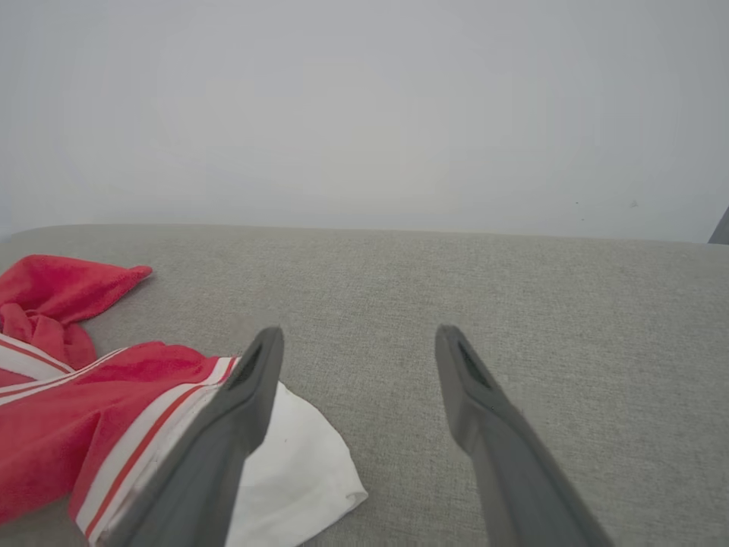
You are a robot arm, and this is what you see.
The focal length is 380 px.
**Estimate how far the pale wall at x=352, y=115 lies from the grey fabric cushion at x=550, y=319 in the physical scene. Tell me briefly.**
My estimate is 32.9 cm.

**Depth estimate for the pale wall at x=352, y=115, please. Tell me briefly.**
The pale wall at x=352, y=115 sits about 46.0 cm away.

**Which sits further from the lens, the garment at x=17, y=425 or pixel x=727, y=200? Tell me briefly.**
Pixel x=727, y=200 is more distant.

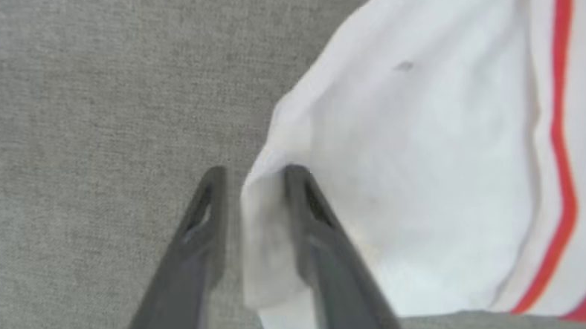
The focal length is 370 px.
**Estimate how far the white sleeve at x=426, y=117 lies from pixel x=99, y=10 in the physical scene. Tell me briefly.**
My estimate is 10.0 cm.

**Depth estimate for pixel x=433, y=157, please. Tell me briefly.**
Pixel x=433, y=157 sits about 10.4 cm away.

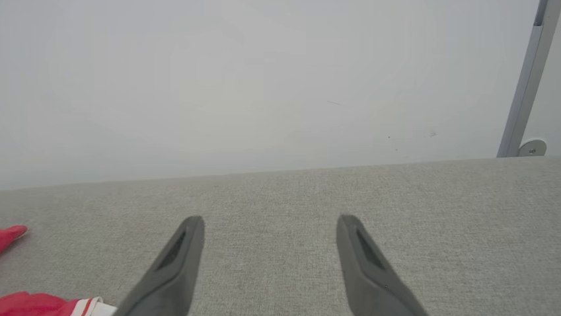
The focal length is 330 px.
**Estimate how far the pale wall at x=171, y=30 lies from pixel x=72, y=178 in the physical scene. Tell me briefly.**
My estimate is 34.3 cm.

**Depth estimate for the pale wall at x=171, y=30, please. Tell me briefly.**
The pale wall at x=171, y=30 sits about 45.2 cm away.

